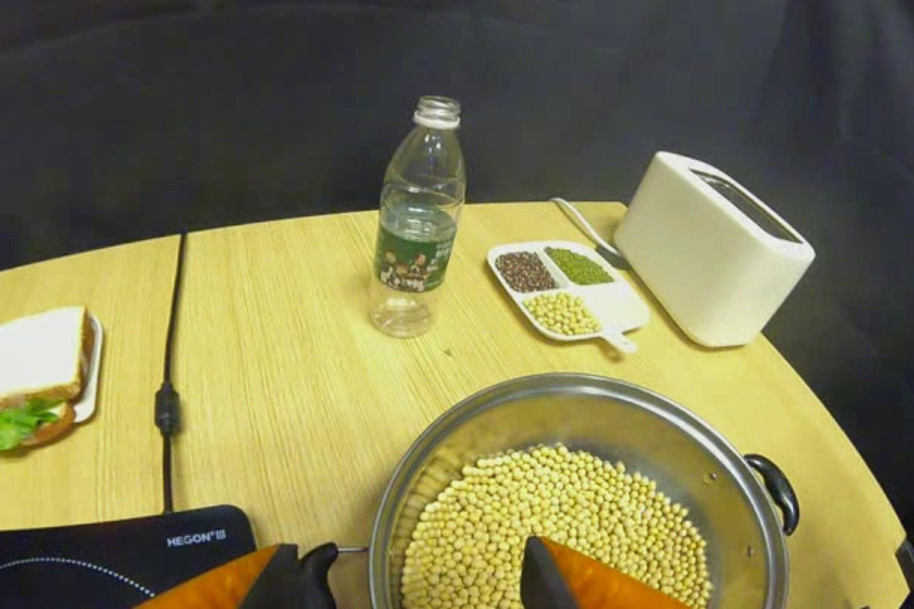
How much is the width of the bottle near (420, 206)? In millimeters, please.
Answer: around 57 mm
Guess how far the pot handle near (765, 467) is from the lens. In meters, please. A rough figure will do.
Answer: around 0.28 m
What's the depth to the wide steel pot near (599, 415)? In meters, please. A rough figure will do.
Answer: around 0.31 m
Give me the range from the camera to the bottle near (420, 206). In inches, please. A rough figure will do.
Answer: around 12 in
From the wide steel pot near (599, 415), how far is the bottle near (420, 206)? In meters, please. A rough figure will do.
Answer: around 0.21 m
